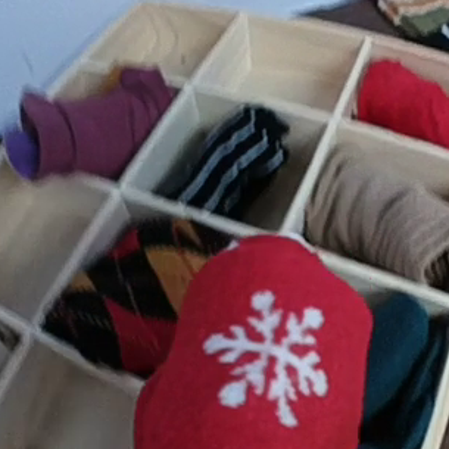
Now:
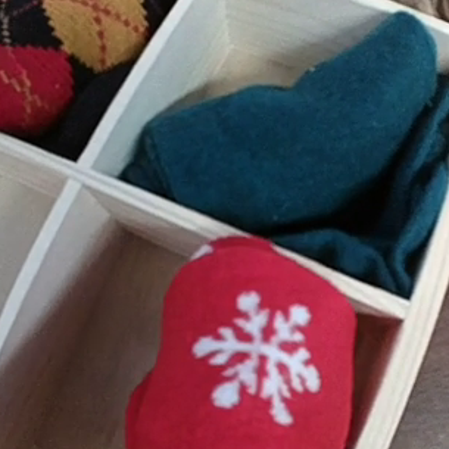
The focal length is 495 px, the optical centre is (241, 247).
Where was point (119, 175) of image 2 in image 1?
hidden
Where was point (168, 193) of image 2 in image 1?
hidden
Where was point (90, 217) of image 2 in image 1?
hidden
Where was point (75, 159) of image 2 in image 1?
hidden
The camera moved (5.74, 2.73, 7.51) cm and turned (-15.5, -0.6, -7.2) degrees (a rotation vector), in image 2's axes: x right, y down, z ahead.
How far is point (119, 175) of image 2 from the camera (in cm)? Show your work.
In image 1: hidden, so can't triangulate
Estimated depth ≈ 12.8 cm
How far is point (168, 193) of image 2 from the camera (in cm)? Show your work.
In image 1: hidden, so can't triangulate
Estimated depth ≈ 12.3 cm
